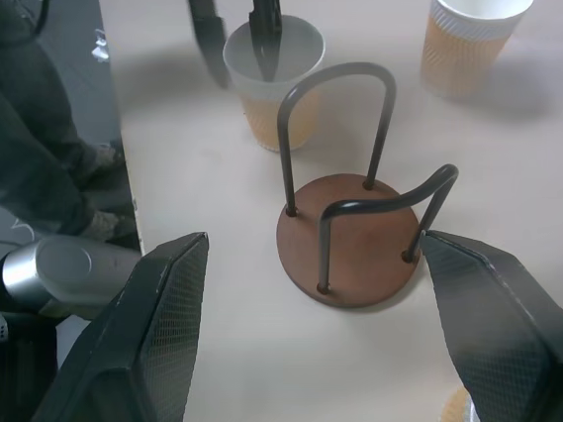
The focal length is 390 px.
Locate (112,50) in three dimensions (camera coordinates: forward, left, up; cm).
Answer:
(40.0, 17.5, 16.7)

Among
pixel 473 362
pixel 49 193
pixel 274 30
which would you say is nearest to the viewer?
pixel 473 362

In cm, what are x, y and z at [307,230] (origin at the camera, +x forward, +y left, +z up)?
(28.9, -1.9, -1.4)

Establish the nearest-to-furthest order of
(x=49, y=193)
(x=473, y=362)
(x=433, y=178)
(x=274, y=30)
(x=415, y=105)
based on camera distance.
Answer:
(x=473, y=362) < (x=433, y=178) < (x=274, y=30) < (x=415, y=105) < (x=49, y=193)

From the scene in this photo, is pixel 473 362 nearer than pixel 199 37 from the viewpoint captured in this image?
Yes

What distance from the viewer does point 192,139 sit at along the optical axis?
0.34 m

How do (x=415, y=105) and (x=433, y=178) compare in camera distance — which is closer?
(x=433, y=178)

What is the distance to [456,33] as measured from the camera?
0.985 ft

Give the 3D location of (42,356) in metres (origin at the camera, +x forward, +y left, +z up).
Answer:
(0.349, 0.217, -0.131)

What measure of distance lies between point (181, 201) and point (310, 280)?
12.3 cm

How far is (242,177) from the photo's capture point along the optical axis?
322mm

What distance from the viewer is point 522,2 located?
28.7 cm

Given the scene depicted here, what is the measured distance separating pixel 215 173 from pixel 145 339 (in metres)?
0.27

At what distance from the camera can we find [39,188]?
2.800ft

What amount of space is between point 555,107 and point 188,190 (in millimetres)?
322

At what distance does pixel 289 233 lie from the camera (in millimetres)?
290

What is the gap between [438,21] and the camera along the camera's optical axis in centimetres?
30.1

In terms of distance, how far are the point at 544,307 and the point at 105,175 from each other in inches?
52.42

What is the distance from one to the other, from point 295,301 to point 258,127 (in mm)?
137

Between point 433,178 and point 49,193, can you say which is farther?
point 49,193

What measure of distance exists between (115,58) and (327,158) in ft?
0.81

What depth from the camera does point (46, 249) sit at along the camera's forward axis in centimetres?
38.4

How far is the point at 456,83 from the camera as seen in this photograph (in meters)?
0.34
